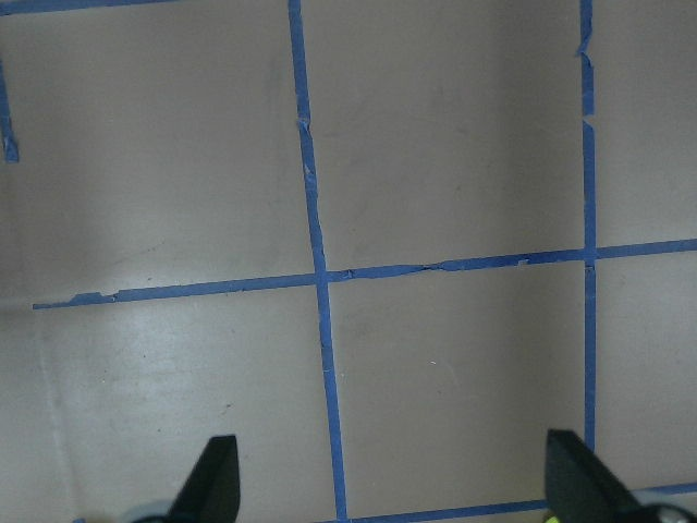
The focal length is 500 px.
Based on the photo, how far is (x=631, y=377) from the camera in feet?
1.52

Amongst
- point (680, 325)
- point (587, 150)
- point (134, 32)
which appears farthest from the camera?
point (680, 325)

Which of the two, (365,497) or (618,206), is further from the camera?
(365,497)

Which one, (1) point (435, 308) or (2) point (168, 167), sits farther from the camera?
(1) point (435, 308)

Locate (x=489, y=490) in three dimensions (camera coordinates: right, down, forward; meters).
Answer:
(0.128, 0.221, 0.476)

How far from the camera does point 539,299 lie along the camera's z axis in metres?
0.45

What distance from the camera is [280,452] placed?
18.21 inches

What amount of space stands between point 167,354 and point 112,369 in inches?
1.98

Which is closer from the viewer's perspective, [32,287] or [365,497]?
[32,287]

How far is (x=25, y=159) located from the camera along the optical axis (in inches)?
16.28

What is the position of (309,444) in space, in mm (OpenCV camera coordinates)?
(-42, 171, 462)

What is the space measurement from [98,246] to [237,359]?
0.15m

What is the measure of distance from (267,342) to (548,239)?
263 millimetres

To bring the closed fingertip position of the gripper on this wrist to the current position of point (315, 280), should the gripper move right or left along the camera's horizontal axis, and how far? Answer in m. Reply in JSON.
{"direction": "left", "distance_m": 0.045}

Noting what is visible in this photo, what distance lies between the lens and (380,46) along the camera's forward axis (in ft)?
1.34

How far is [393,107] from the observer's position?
1.371 ft

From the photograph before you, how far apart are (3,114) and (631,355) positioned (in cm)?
58.0

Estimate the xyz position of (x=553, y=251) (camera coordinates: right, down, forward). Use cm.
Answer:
(17.5, -0.6, 44.2)

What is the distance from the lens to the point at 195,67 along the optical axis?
1.335 ft

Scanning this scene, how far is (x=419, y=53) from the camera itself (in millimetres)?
412

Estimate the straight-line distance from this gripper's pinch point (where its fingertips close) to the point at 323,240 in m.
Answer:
0.29

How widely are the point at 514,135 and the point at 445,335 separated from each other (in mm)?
182

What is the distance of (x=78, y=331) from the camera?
43.8cm

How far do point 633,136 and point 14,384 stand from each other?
1.906 ft

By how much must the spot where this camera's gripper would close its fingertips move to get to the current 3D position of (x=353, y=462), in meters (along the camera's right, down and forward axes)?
(-0.012, 0.130, 0.307)

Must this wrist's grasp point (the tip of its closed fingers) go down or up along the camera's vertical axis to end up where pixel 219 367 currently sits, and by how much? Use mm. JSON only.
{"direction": "down", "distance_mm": 37}

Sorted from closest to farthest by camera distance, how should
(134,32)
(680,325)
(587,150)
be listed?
(134,32) → (587,150) → (680,325)
